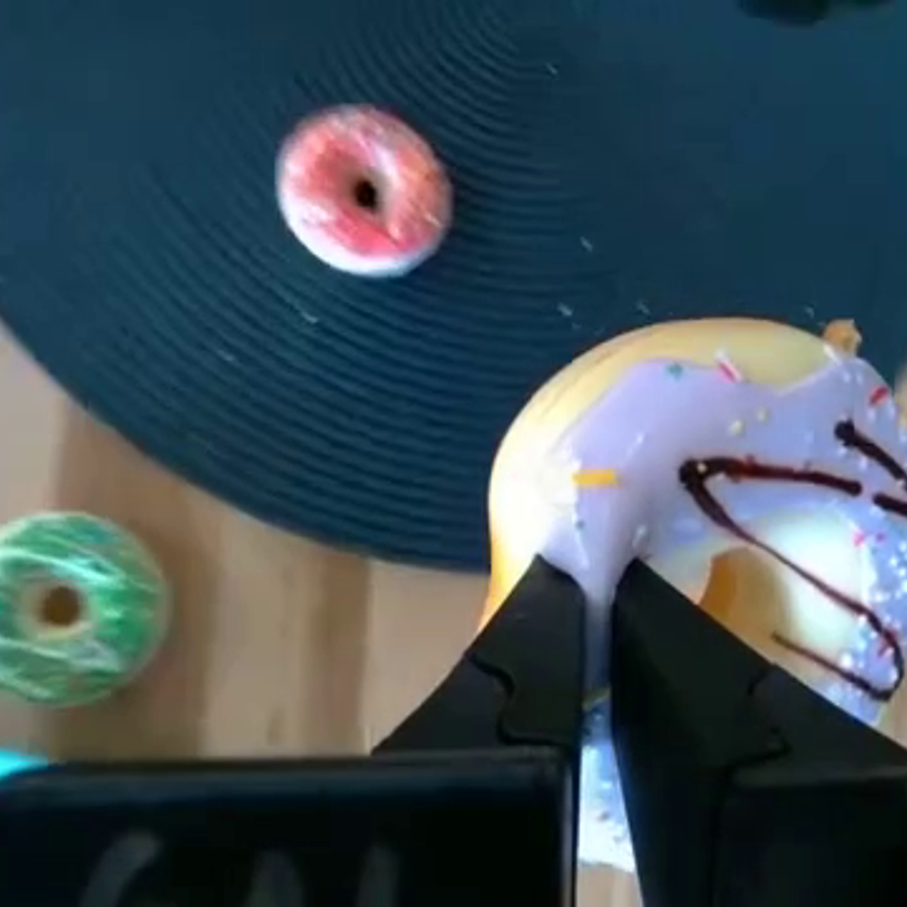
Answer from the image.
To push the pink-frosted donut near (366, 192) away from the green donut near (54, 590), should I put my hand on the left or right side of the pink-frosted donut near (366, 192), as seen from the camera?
left

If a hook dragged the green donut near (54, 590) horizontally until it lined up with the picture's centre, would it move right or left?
right

